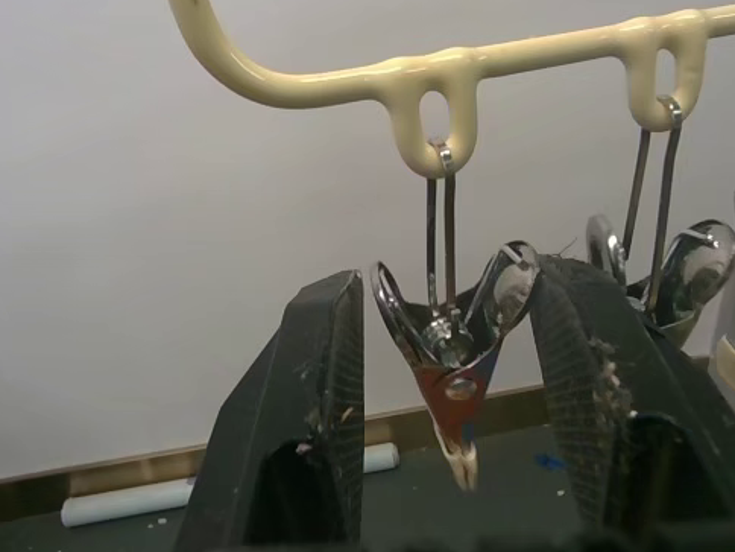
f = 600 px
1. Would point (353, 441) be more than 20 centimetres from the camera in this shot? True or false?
false
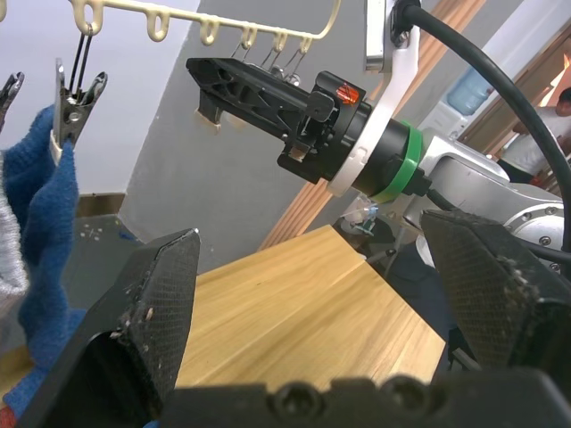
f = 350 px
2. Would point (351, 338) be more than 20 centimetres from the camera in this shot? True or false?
true
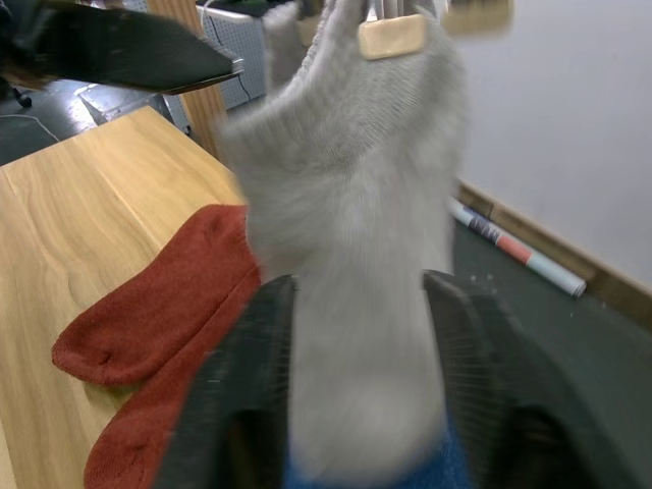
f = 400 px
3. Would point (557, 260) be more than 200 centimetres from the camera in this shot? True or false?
false
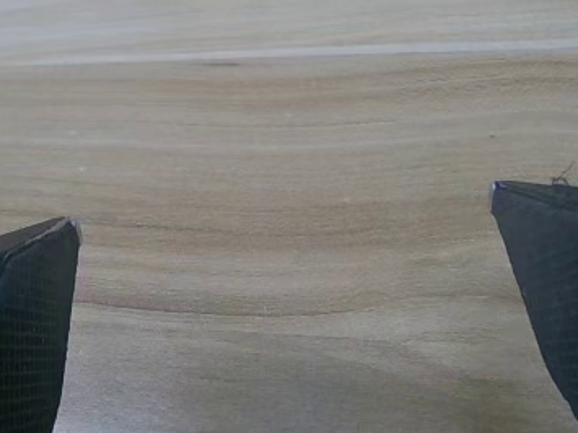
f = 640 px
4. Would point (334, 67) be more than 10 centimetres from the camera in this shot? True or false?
true
